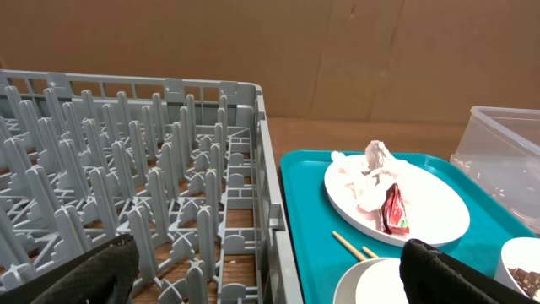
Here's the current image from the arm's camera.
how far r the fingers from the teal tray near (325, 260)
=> 22.2 centimetres
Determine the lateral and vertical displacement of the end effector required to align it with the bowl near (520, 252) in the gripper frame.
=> right: 25.6 centimetres / down: 14.3 centimetres
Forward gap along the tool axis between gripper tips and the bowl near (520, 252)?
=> 13.5 centimetres
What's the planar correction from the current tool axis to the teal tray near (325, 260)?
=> right: 5.9 centimetres / down: 16.0 centimetres
